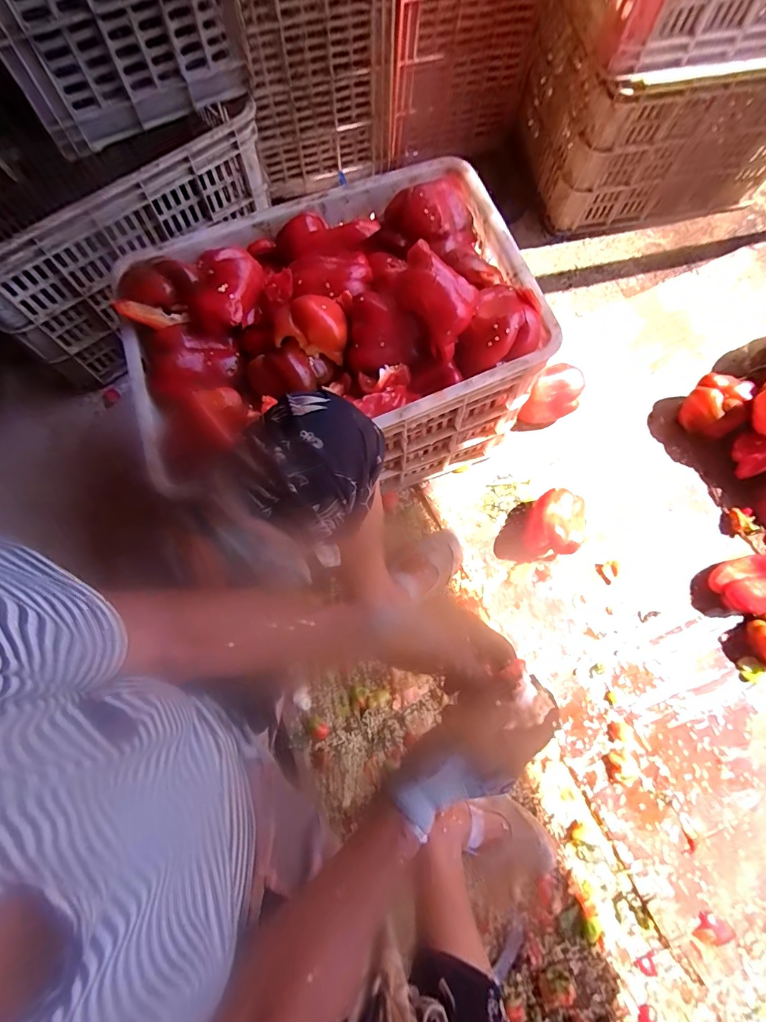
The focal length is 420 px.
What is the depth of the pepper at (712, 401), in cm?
77.5
